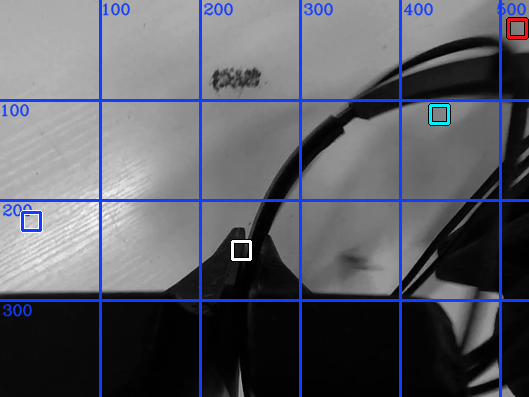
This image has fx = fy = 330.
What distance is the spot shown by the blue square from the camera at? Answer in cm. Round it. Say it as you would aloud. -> Seventeen centimetres
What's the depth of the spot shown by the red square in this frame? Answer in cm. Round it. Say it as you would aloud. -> Twenty-four centimetres
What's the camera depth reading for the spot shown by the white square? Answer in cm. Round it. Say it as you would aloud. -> Twelve centimetres
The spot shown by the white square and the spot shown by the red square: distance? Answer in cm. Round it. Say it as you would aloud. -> Twenty-six centimetres
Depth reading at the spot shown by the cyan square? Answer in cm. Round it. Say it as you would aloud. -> Twenty-three centimetres
